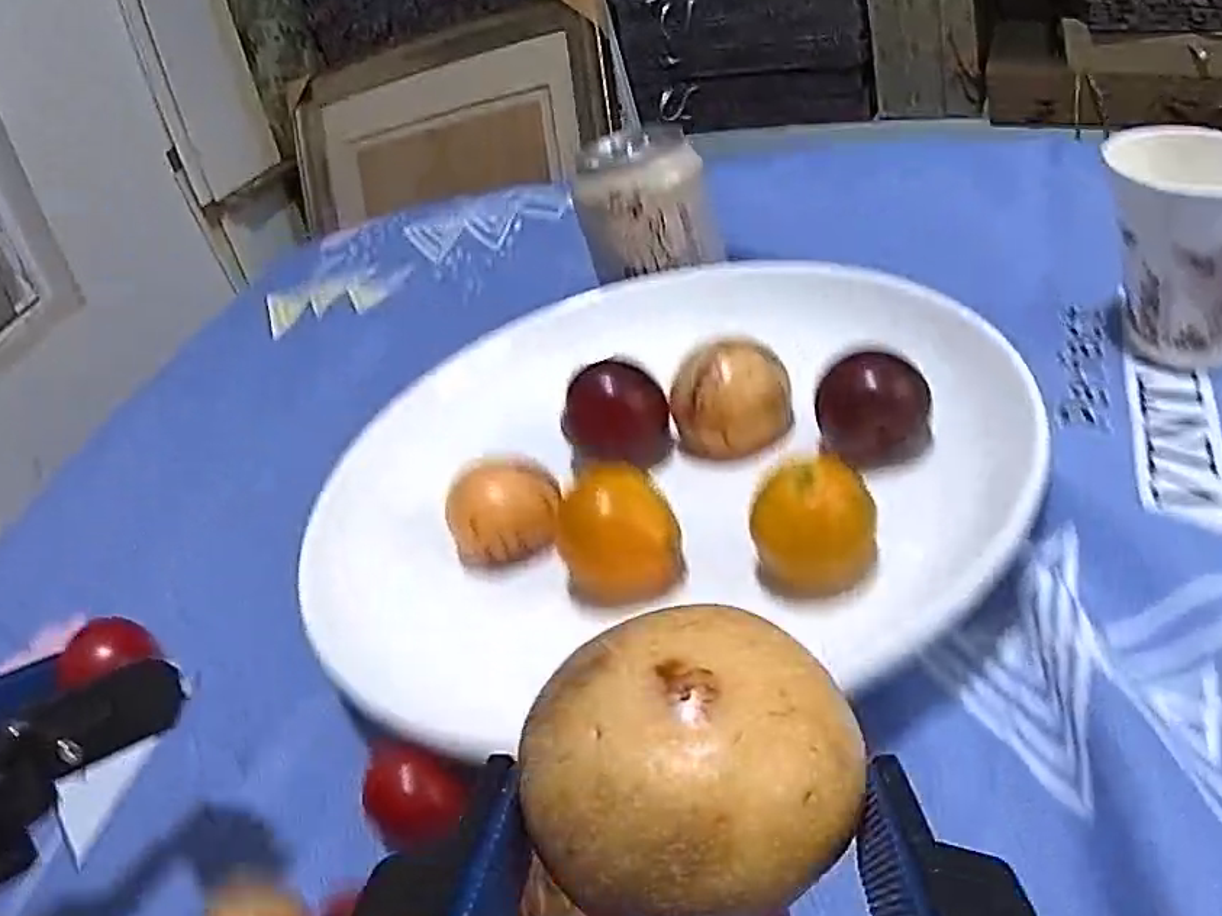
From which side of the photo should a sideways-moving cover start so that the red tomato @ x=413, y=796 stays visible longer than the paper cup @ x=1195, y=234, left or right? Right.
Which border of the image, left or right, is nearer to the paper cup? Right.
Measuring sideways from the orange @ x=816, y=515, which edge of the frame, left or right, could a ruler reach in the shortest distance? Right.
